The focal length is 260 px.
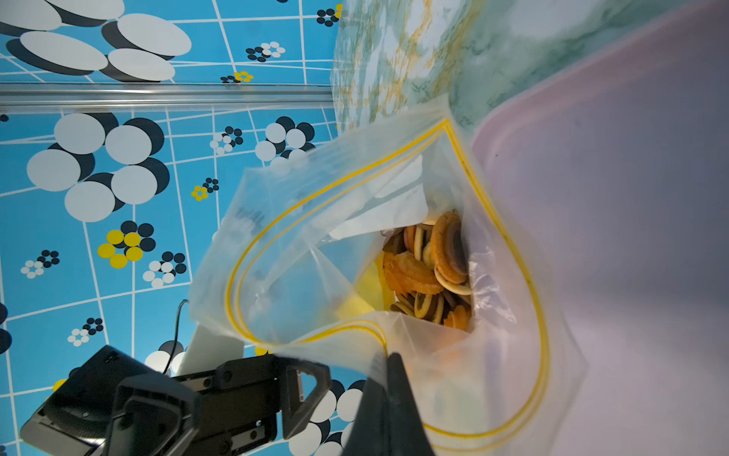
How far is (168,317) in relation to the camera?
0.551 metres

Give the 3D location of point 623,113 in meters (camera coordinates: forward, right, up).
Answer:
(0.086, 0.083, 0.035)

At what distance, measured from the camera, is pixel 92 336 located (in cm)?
51.4

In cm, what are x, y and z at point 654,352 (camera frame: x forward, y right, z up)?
(8.6, 9.3, -4.1)

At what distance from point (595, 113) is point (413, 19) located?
17.4 centimetres

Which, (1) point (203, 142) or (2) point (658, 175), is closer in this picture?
(2) point (658, 175)

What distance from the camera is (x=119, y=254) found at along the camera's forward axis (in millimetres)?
530

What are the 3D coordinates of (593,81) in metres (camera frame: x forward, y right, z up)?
(0.092, 0.078, 0.048)

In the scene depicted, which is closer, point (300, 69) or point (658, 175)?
point (658, 175)

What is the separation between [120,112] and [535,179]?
2.526 feet

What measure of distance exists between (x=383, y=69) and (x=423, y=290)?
0.232 meters

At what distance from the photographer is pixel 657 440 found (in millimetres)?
88

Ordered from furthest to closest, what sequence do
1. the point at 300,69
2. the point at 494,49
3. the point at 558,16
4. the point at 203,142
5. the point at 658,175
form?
the point at 203,142
the point at 300,69
the point at 494,49
the point at 558,16
the point at 658,175

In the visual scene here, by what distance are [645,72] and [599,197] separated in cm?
3.9

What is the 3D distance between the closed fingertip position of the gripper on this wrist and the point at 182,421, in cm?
12.8

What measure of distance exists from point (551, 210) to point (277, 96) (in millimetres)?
631

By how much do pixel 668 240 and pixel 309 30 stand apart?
54.0cm

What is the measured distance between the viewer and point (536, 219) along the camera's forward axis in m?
0.122

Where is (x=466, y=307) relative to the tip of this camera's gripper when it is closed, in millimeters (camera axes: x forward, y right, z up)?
(56, 51, 4)

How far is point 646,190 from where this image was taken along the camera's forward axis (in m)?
0.083

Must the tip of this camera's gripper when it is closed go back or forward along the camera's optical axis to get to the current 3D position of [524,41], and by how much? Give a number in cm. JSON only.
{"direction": "forward", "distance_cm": 2.3}

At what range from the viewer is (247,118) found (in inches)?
23.87

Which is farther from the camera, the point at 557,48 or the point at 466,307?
the point at 466,307

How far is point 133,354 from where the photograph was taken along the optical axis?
532 mm

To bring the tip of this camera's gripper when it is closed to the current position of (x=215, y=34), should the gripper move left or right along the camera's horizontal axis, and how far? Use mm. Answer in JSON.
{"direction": "left", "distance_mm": 279}

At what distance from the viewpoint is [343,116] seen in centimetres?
51.1

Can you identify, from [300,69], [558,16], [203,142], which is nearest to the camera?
[558,16]
